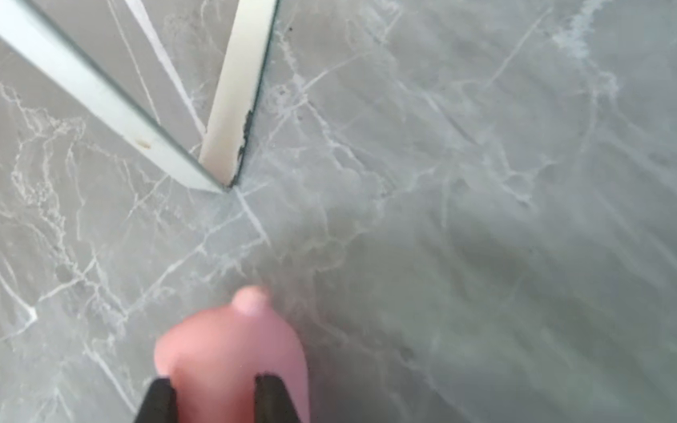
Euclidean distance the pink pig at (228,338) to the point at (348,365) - 3.6 cm
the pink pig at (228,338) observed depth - 10.0 cm
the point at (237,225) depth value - 13.9 cm
